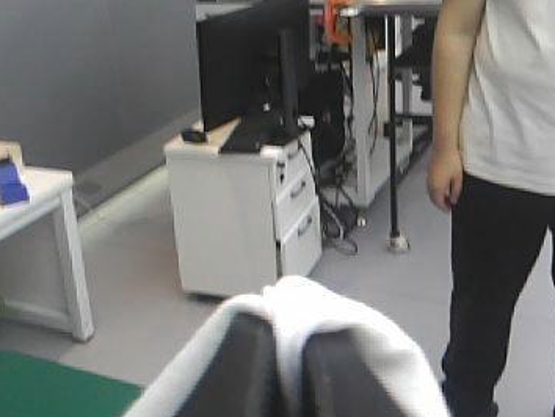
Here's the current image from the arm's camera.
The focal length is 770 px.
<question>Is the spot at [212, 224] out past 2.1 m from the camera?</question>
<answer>Yes</answer>
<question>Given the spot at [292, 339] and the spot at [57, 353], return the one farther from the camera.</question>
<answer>I'd go with the spot at [57, 353].</answer>
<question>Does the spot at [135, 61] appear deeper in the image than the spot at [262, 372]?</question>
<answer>Yes</answer>
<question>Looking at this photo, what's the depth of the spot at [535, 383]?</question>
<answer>It's about 2.21 m away.</answer>
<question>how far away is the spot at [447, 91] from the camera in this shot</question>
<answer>Roughly 1.57 m.</answer>
